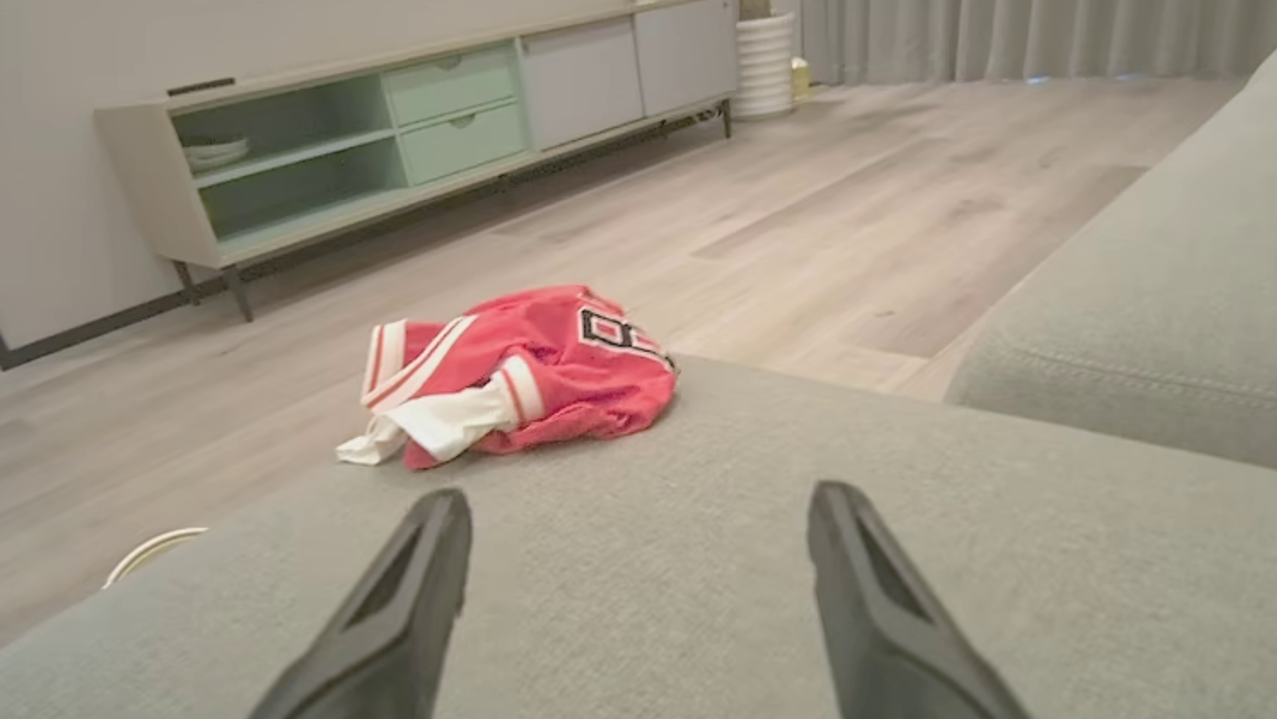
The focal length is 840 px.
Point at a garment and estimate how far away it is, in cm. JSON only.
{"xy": [524, 374], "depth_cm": 44.6}
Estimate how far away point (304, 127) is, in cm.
222.8
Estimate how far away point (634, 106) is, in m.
2.792
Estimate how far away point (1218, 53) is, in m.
2.978
